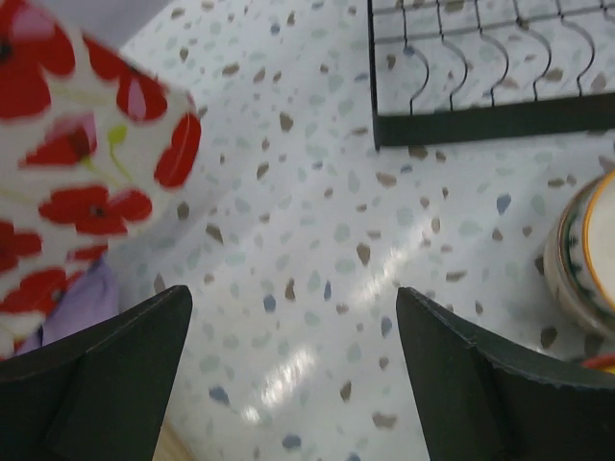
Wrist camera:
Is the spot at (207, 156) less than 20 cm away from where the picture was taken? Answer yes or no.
No.

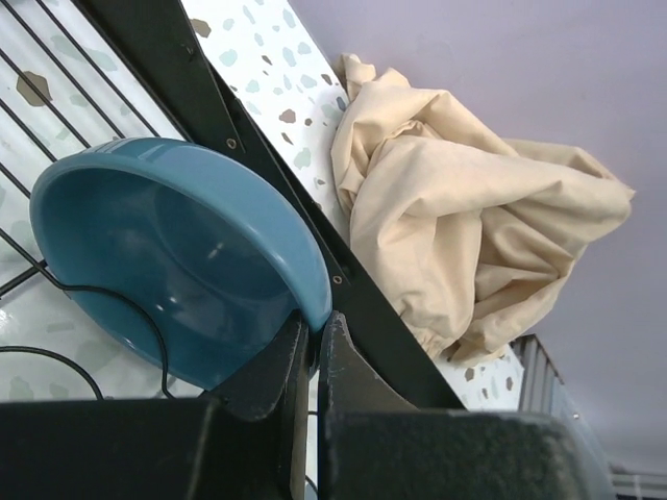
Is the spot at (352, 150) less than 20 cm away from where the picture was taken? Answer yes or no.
No.

